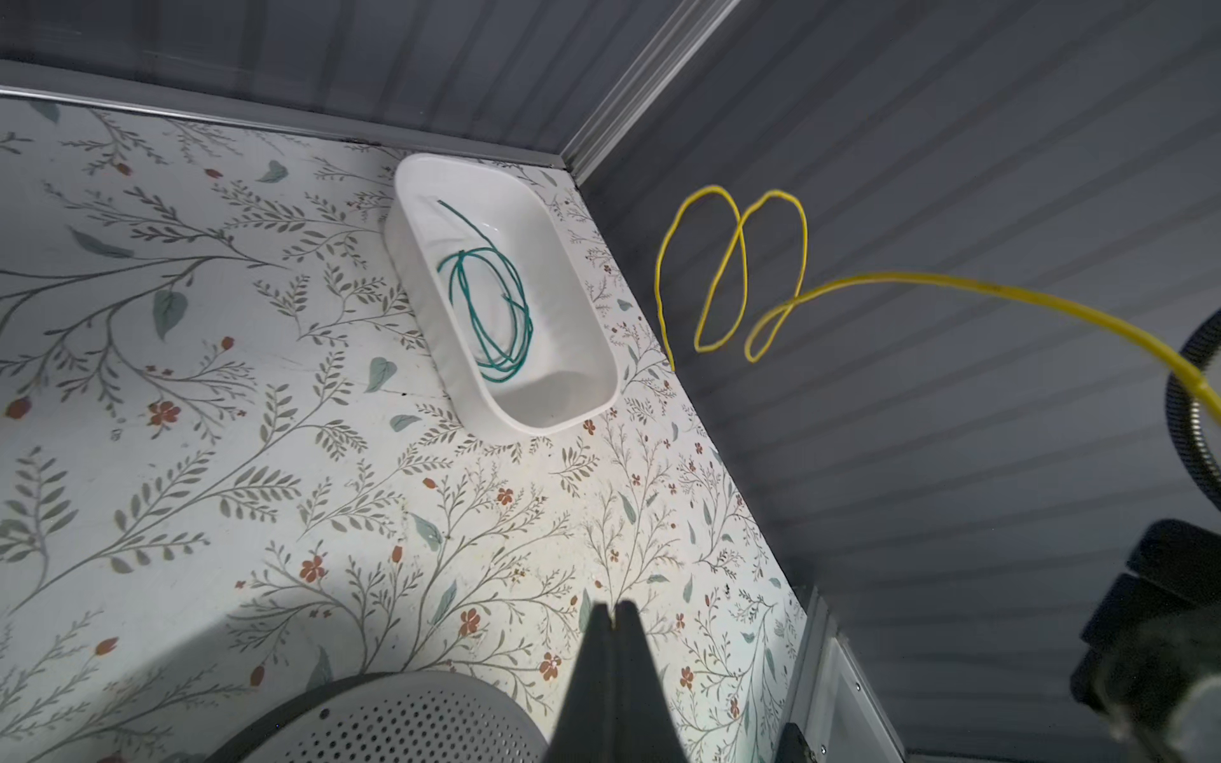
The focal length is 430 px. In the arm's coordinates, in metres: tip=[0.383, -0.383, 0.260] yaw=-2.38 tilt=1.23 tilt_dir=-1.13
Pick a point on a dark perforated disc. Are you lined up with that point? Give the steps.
Dark perforated disc: pixel (426, 716)
Spot straight below the gripper: (360, 682)
Gap right in the image ≈ 0.036 m
Gap up in the image ≈ -0.012 m
Image right, in the arm's axes = (cos(yaw), sin(yaw)) = (cos(-2.38), sin(-2.38)) = (-0.724, -0.690)
Image up, in the arm's axes = (-sin(yaw), cos(yaw)) = (0.690, -0.724)
Move = gap right × image right + gap up × image up = 0.036 × (-0.724, -0.690) + (-0.012) × (0.690, -0.724) = (-0.034, -0.016) m
New position = tip + move = (0.383, -0.383) + (-0.034, -0.016) = (0.349, -0.399) m
Distance to move = √((-0.034)² + (-0.016)²) = 0.038 m
Lined up (within 0.02 m)? 0.038 ≥ 0.02, so no
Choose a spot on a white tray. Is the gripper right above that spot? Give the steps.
White tray: pixel (566, 383)
Spot straight below the gripper: (360, 682)
Gap right in the image ≈ 0.137 m
Gap up in the image ≈ 0.252 m
Image right, in the arm's axes = (cos(yaw), sin(yaw)) = (cos(-2.38), sin(-2.38)) = (-0.724, -0.690)
Image up, in the arm's axes = (-sin(yaw), cos(yaw)) = (0.690, -0.724)
Move = gap right × image right + gap up × image up = 0.137 × (-0.724, -0.690) + 0.252 × (0.690, -0.724) = (0.075, -0.277) m
New position = tip + move = (0.383, -0.383) + (0.075, -0.277) = (0.458, -0.660) m
Distance to move = √(0.075² + (-0.277)²) = 0.287 m
Lined up (within 0.02 m)? 0.287 ≥ 0.02, so no
